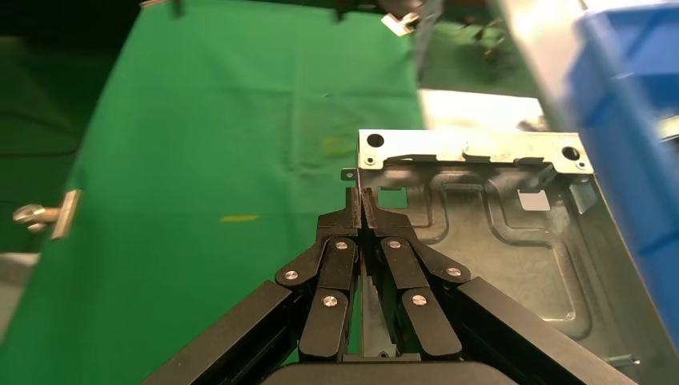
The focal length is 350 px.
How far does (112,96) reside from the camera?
598 mm

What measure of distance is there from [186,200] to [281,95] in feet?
0.87

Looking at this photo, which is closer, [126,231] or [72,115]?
[126,231]

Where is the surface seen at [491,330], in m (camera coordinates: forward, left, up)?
(0.086, -0.037, -0.033)

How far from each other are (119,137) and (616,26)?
661 mm

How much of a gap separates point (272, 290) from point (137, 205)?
1.642 ft

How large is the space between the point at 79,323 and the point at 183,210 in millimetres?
185

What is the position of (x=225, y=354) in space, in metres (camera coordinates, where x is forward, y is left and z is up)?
(0.074, 0.025, -0.034)

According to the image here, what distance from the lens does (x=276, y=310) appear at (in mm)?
88

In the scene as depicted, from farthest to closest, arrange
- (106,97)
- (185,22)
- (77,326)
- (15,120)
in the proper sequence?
(15,120), (185,22), (106,97), (77,326)

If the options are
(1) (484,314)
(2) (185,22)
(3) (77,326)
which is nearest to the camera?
(1) (484,314)

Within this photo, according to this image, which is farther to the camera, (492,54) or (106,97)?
(492,54)

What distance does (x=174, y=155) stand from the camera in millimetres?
559

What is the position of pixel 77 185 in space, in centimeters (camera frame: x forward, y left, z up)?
(50.9, 38.9, 1.6)

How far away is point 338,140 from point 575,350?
0.57 m

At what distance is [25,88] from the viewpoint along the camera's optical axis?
1.53 meters

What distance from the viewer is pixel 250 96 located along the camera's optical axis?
0.64 meters

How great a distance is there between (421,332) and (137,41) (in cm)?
80.1

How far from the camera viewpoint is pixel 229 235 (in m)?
0.51

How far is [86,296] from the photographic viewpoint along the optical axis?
438mm

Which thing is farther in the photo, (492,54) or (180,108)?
(492,54)

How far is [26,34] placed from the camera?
5.094ft

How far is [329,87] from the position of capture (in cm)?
68.3
